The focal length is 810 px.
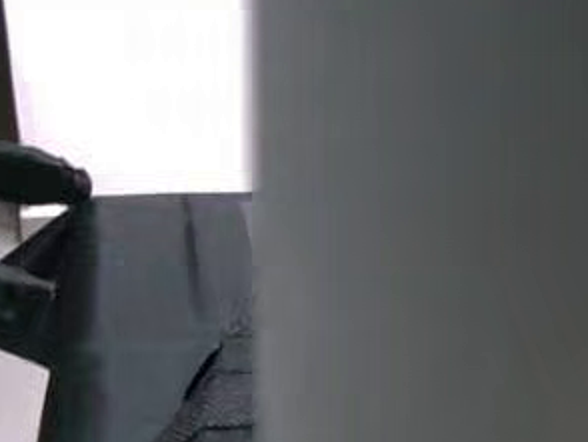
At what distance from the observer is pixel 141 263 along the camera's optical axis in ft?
1.51

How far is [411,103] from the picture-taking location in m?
0.05

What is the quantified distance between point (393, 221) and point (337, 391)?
0.046ft

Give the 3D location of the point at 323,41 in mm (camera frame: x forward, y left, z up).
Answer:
(49, -2, 11)

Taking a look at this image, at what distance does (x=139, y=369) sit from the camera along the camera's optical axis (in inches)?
15.36

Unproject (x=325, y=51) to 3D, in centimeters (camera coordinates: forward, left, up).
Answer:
(4.9, -0.2, 1.0)

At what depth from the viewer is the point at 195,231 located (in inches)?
19.29

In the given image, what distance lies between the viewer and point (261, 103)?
0.06 metres

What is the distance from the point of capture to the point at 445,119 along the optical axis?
4.5cm

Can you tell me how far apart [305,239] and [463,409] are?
0.01 m

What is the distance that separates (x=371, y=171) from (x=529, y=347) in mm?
14

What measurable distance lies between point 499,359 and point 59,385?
353 mm

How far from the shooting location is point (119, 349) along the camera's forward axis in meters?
0.40

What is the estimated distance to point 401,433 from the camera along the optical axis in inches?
2.13

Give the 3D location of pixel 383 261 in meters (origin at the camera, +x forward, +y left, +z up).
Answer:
(0.050, -0.006, -0.003)

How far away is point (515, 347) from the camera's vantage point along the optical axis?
1.90 inches
